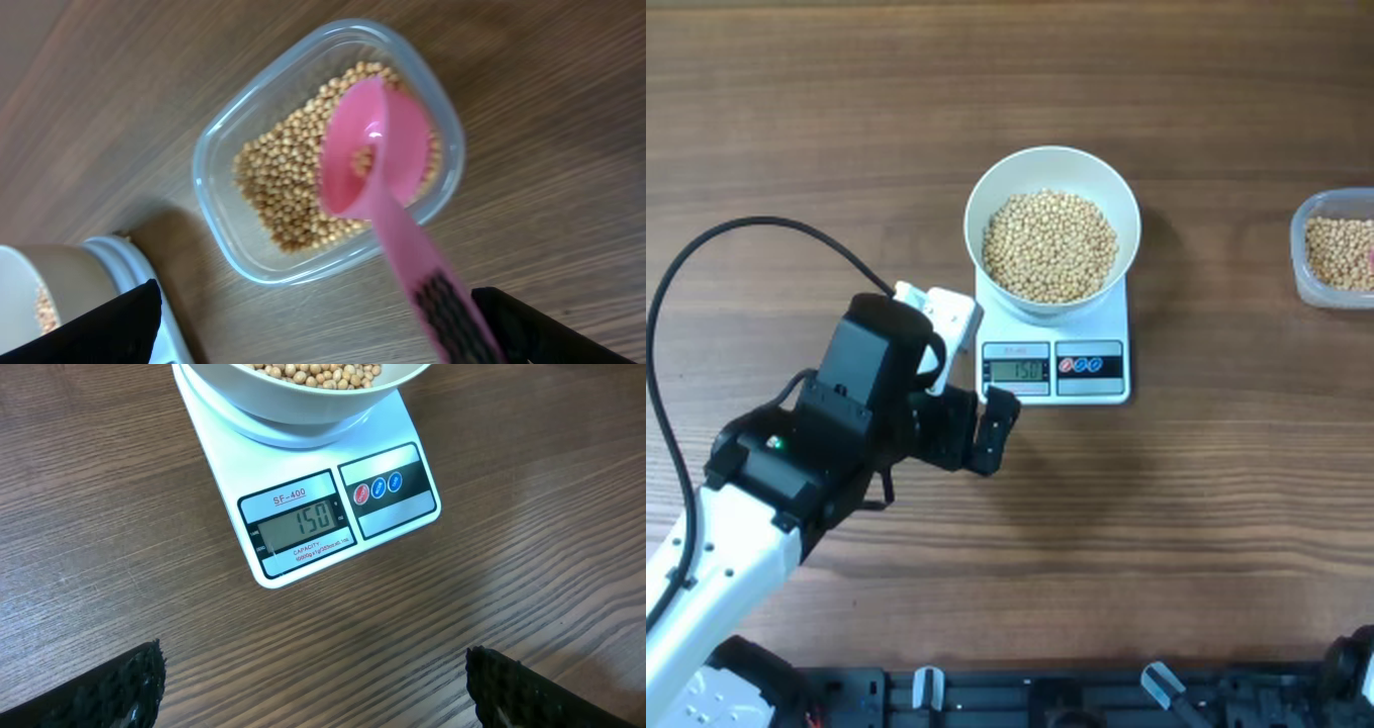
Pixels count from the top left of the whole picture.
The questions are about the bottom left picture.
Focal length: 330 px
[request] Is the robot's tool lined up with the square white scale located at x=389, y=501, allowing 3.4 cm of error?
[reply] No
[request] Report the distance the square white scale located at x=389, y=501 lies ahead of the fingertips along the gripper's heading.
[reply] 15.8 cm from the fingertips.
